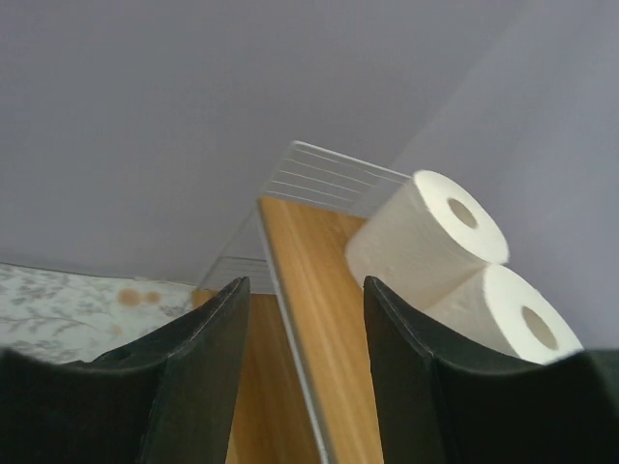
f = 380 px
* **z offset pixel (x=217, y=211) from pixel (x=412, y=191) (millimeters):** 320
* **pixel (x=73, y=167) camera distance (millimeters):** 519
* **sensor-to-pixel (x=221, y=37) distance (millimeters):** 431
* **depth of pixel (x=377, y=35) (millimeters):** 460
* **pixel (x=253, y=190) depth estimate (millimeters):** 618
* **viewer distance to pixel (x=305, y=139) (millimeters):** 560
